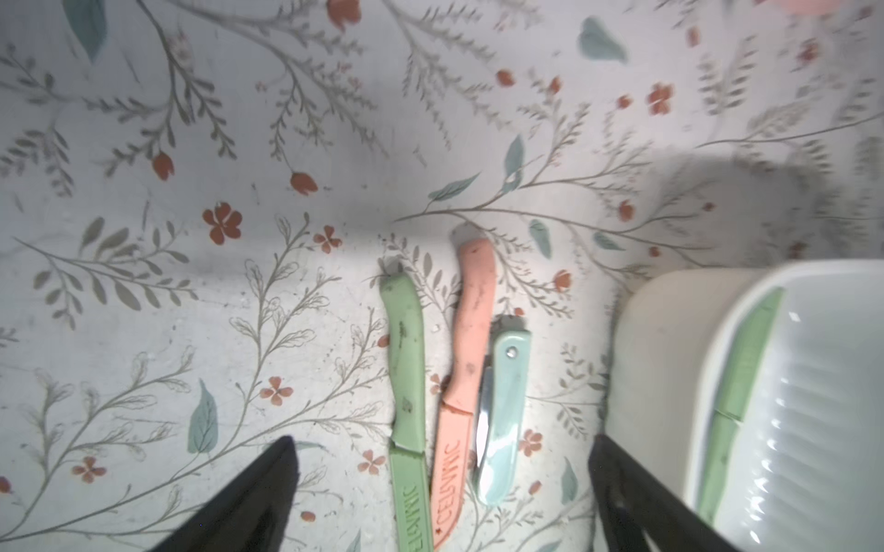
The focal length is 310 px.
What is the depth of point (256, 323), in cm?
14.8
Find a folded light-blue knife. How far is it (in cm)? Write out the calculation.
Pixel: (503, 416)
Edge pixels: (491, 506), (510, 315)
Size in the image = √((510 - 491)² + (506 - 315)²) = 192 px
Physical size ≈ 10.2 cm
Distance = focal length · physical size / size in the image = 310 · 10.2 / 192 = 16.5 cm
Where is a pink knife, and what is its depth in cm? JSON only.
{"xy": [466, 373], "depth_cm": 16.2}
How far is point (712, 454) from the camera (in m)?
0.20
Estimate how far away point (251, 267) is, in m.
0.14
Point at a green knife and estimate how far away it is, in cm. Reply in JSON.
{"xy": [406, 382], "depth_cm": 15.4}
